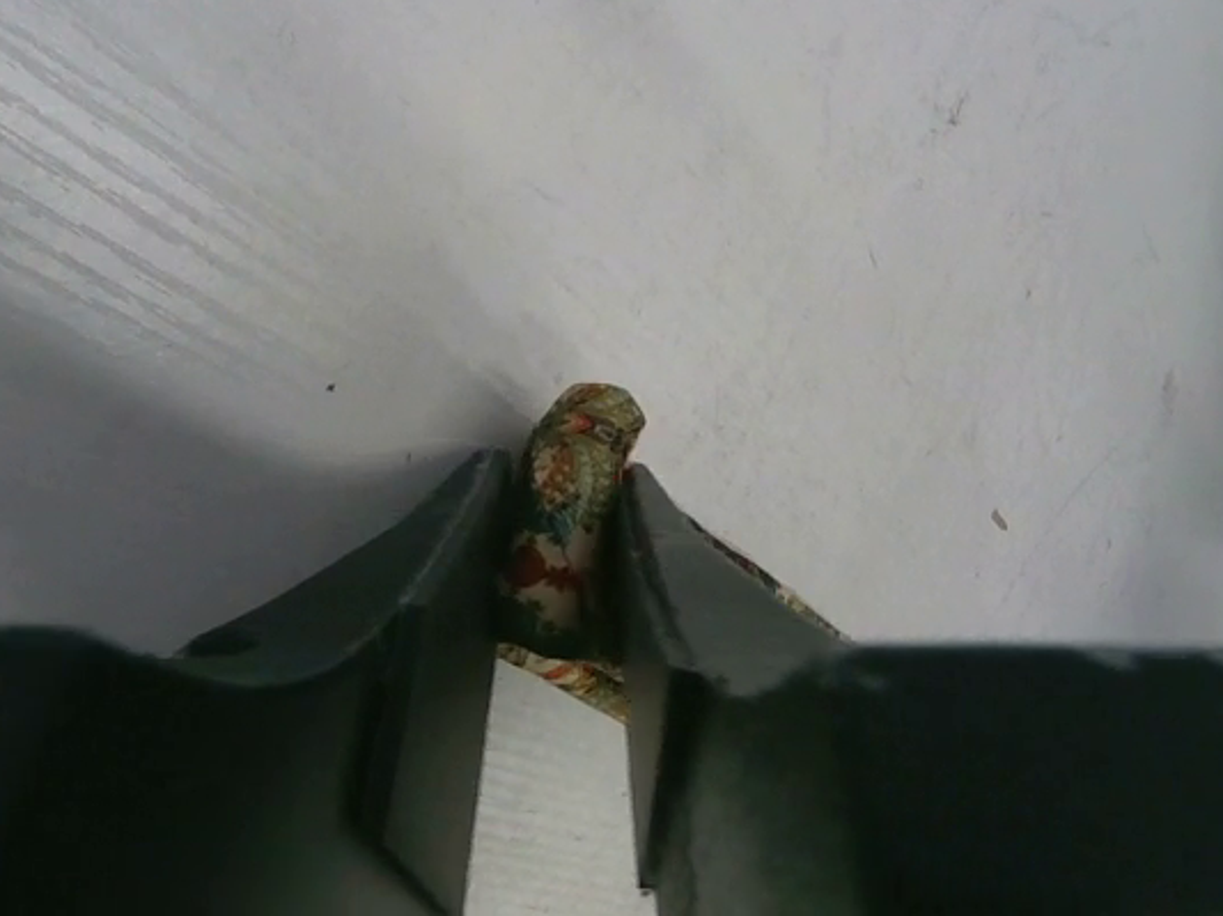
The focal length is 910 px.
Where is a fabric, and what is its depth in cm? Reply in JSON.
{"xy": [556, 623], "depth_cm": 12.9}
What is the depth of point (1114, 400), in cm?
31.6
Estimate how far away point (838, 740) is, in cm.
3.3
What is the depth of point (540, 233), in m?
0.154
